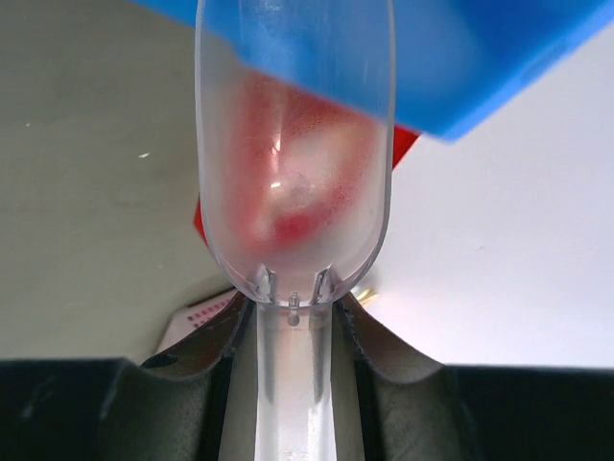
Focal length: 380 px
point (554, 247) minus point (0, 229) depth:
9 inches
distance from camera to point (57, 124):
7 inches
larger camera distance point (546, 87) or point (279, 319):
point (546, 87)
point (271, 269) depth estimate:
5 inches
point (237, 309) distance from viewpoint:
4 inches
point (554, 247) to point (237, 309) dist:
18 inches
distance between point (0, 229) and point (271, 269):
8 inches
